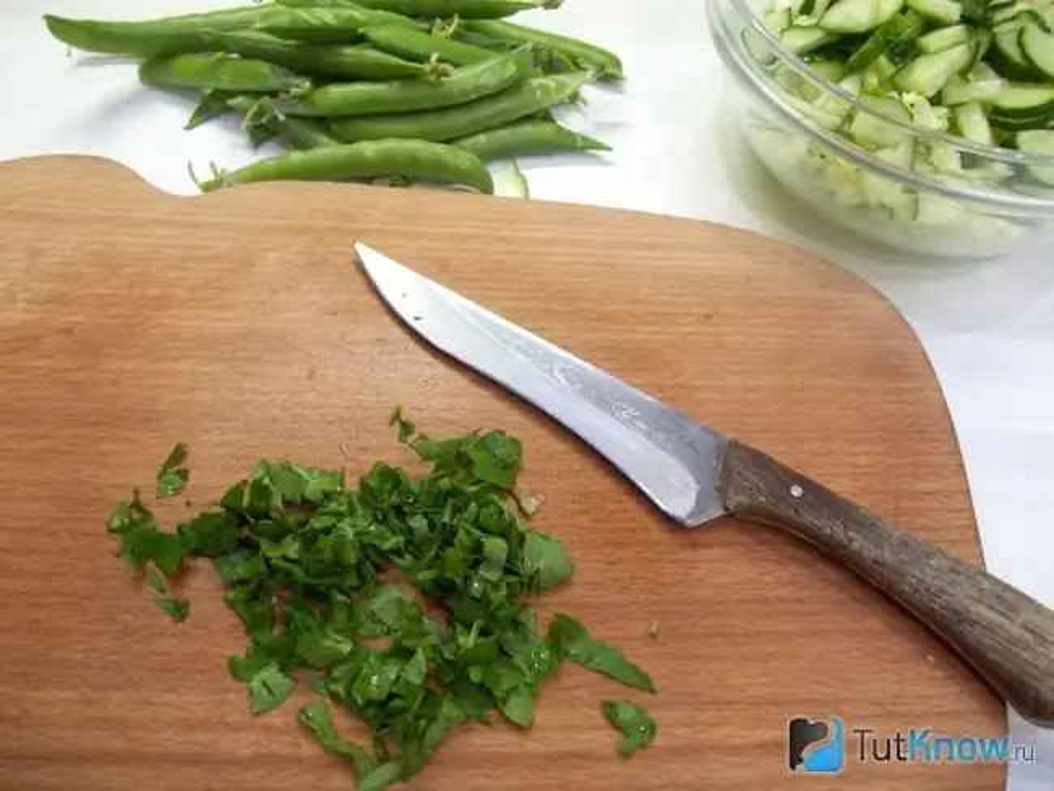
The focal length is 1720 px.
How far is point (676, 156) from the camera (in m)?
0.579
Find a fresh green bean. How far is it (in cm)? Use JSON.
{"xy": [367, 166], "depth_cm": 54.0}
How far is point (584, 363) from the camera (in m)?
0.474
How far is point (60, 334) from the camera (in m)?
0.476
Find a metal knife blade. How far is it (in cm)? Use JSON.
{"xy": [566, 393], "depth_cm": 46.9}
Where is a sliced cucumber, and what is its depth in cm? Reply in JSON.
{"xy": [933, 70], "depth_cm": 51.8}
